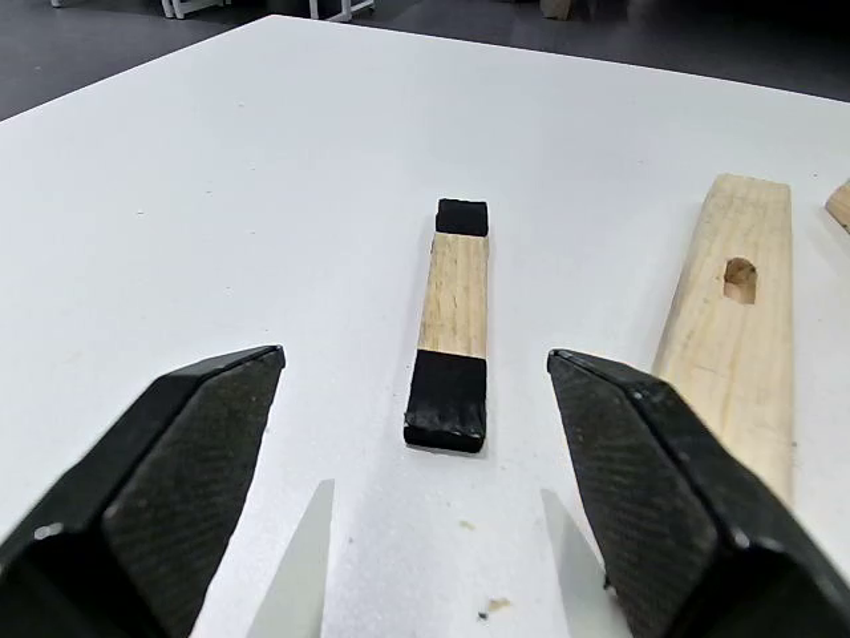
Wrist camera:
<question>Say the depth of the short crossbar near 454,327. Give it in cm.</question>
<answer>~15.9 cm.</answer>
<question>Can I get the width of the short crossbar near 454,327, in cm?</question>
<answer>~2.6 cm.</answer>
